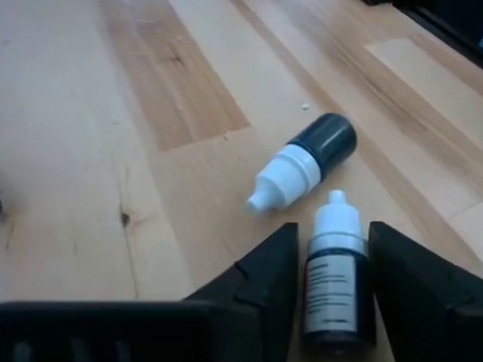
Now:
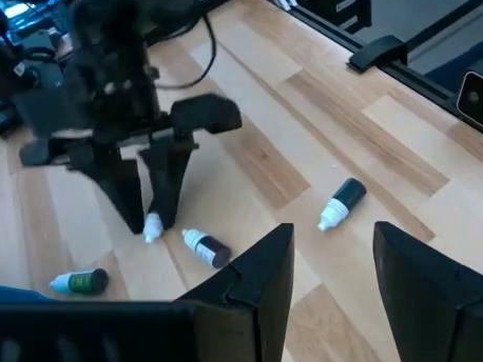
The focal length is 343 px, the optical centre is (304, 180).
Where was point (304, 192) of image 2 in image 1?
[232, 131]
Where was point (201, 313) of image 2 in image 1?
on the gripper
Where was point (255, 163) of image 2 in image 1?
[152, 63]
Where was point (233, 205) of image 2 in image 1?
[69, 117]
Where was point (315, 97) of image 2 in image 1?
[293, 10]
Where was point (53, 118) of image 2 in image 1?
moved
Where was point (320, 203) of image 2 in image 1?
[261, 154]
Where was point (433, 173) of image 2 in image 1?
out of view
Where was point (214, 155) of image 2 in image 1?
[78, 31]
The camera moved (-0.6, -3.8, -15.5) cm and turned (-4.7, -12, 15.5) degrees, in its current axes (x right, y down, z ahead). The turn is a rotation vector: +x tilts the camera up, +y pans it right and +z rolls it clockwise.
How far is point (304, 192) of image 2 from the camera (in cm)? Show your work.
In image 1: (232, 131)
Lens distortion: small
Without the rotation = (232, 131) rotated by (4.7, 12, -15.5) degrees = (290, 115)
Shift in y = 115 - 192 = -77 px
Pixels from centre = 115 - 180 = -65 px
Depth = (focal length * move down - pixels from centre * move ahead) / shift = (343 * (-3.8) - (-65) * (-15.5)) / (-77) = (-1303.4 - 1007.5) / (-77) = -2310.9 / (-77) = 30.0 cm
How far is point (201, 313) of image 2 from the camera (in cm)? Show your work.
In image 1: it moves with the camera, so can't triangulate
Estimated depth: about 3.6 cm
